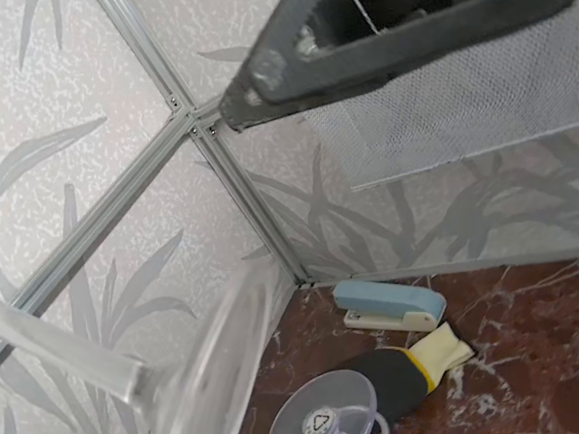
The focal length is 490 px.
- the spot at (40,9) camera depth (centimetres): 71.9
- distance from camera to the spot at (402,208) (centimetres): 90.2
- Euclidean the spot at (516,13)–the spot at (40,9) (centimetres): 76.1
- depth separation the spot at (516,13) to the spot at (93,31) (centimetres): 63.7
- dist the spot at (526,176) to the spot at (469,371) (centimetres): 27.2
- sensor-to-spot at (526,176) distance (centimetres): 80.0
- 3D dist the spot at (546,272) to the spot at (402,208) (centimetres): 22.1
